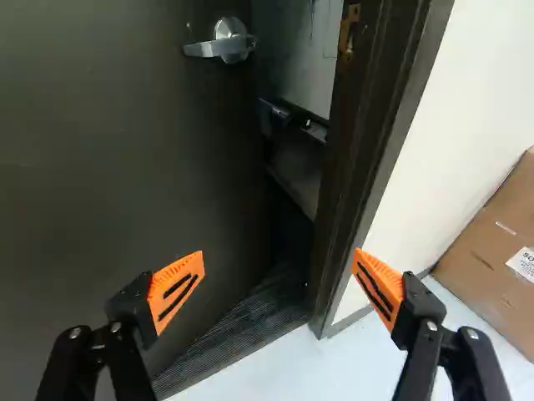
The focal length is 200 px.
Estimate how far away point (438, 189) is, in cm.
49.2
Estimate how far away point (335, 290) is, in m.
0.602
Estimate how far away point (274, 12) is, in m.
0.929
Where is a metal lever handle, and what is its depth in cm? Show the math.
Position in the image: (239, 43)
Edge pixels: (185, 53), (256, 41)
Apparent size = √((256 - 185)² + (53 - 41)²) = 72 px
Physical size ≈ 14.5 cm
Distance from the camera = focal length × physical size / apparent size = 200 × 14.5 / 72 = 40.3 cm
